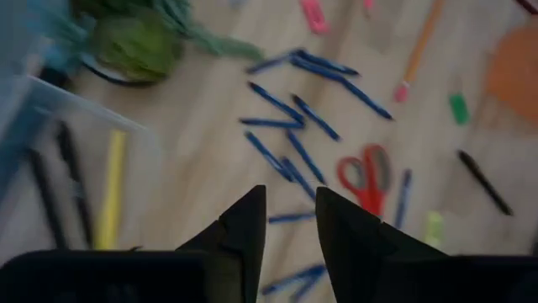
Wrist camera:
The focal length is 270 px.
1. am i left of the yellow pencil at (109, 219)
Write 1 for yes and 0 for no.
0
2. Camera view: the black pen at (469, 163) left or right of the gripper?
right
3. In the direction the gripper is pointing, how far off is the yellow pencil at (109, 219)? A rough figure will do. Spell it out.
fifteen centimetres
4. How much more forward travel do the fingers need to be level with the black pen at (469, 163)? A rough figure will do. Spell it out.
thirty centimetres
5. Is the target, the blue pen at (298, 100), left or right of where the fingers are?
right
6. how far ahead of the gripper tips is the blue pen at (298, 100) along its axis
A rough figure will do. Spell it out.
twenty-six centimetres
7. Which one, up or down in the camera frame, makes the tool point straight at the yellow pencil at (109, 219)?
down
